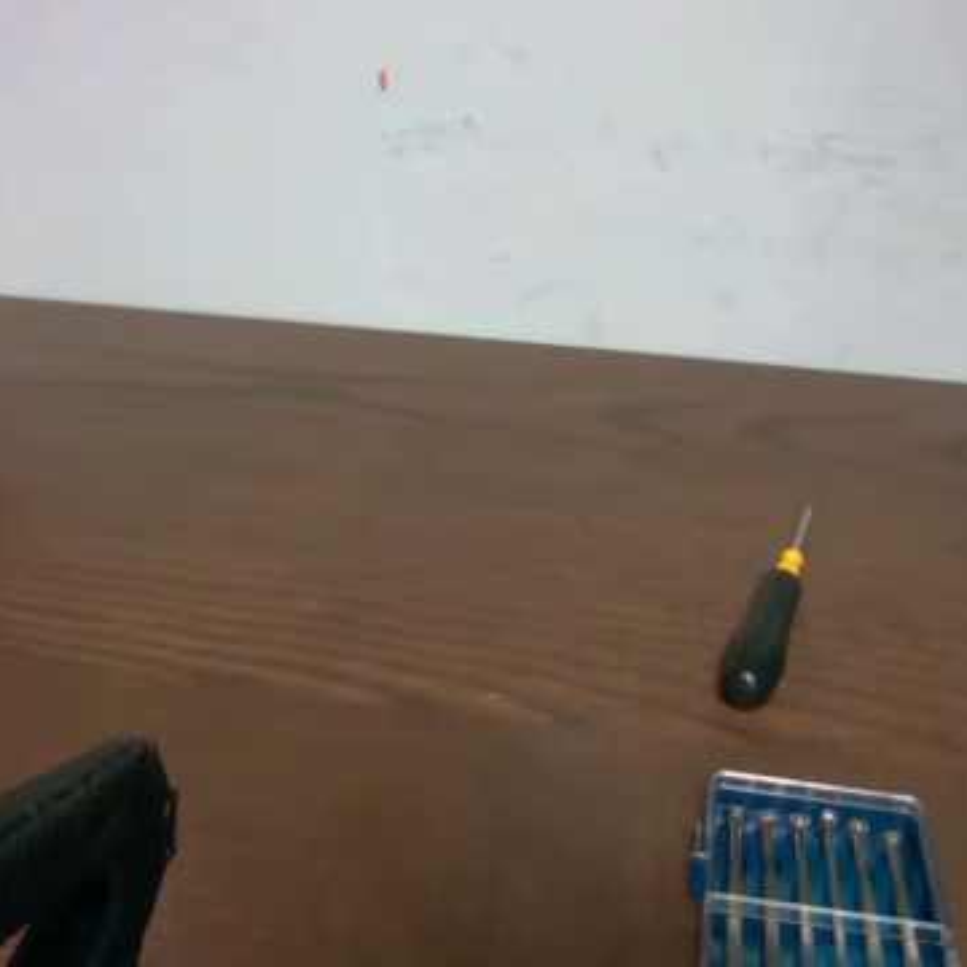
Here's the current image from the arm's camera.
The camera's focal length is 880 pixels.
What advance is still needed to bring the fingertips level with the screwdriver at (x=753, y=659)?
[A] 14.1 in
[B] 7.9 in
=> B
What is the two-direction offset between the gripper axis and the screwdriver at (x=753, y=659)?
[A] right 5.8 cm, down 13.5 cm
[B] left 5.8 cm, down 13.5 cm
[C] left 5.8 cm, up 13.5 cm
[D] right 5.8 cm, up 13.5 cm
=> A
